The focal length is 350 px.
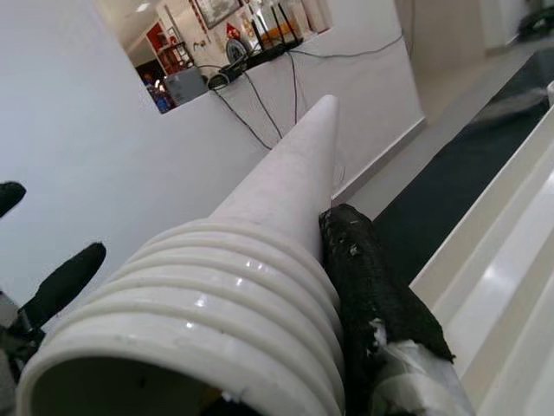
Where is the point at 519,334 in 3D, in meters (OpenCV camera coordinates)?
(0.139, 0.076, 0.197)

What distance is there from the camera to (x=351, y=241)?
76 millimetres

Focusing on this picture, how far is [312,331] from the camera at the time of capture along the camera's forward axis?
0.060 meters

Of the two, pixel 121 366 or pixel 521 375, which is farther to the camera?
pixel 521 375

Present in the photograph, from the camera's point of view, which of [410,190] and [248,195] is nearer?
[248,195]

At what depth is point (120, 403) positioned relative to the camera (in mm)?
71

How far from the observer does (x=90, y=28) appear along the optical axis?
94.6 cm

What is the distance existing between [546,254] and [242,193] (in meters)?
0.238

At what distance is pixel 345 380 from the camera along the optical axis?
2.47 inches

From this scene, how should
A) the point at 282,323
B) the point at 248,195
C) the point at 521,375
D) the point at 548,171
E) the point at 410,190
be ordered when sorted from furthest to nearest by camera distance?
the point at 410,190 → the point at 548,171 → the point at 521,375 → the point at 248,195 → the point at 282,323

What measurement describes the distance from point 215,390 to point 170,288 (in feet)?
0.079

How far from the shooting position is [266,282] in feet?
0.200

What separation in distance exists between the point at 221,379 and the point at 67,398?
33mm

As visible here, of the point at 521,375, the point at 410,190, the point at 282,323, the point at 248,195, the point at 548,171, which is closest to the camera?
the point at 282,323

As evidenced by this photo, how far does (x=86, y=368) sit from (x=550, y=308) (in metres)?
0.244

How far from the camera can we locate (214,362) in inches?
1.96

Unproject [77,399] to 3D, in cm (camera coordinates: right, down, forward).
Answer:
(-3.6, 3.6, 6.3)

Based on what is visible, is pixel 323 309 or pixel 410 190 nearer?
pixel 323 309

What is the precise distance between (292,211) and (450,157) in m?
0.460

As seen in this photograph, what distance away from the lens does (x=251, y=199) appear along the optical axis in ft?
0.289

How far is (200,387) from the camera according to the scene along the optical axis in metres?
0.070

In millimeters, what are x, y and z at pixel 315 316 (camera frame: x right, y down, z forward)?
(7, 20, 61)

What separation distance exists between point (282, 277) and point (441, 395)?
3.1 cm
